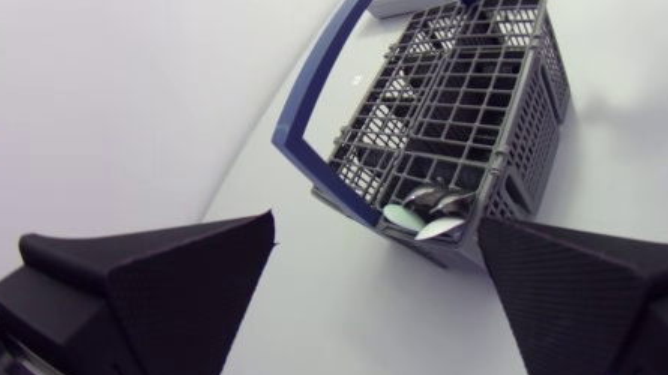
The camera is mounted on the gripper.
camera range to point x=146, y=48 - 558mm
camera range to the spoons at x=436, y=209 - 183mm
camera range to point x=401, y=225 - 190mm
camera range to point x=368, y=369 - 303mm
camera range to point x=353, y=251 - 389mm
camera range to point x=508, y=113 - 192mm
